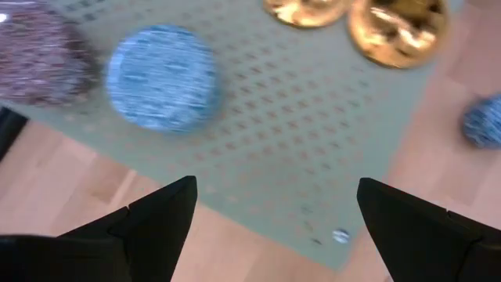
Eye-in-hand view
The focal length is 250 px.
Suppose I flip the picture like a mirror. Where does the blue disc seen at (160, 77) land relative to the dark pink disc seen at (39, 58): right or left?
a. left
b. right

a

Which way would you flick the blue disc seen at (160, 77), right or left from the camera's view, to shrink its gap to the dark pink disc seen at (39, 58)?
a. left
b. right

a

